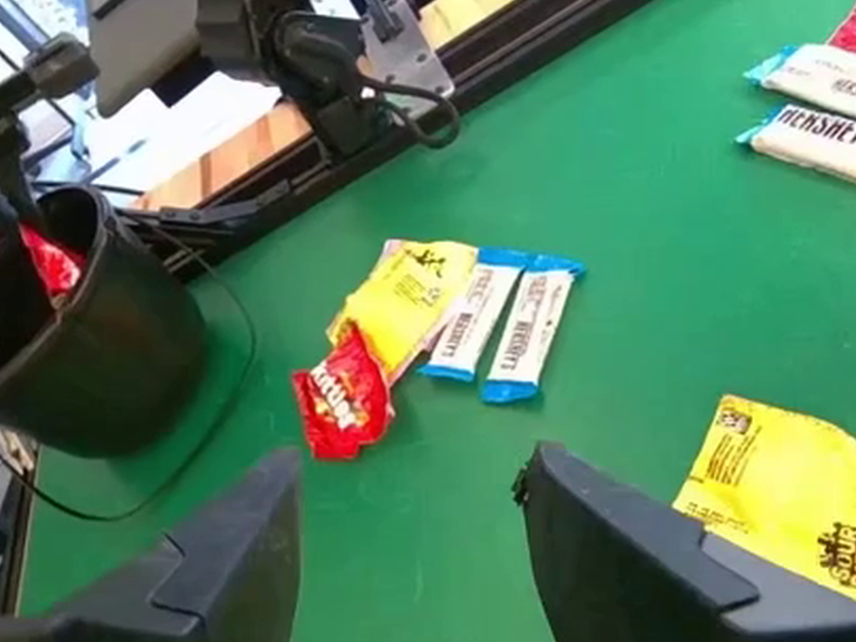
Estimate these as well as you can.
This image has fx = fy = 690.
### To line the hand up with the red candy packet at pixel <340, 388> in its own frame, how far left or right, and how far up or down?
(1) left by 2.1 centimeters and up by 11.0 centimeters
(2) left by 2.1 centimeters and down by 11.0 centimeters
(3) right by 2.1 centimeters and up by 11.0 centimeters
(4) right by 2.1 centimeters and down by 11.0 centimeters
(2) left by 2.1 centimeters and down by 11.0 centimeters

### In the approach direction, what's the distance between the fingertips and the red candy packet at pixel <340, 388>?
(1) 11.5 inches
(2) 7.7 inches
(1) 11.5 inches

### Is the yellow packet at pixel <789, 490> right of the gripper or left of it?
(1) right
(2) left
(1) right

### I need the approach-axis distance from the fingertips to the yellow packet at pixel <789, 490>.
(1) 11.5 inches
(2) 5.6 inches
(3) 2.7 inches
(2) 5.6 inches

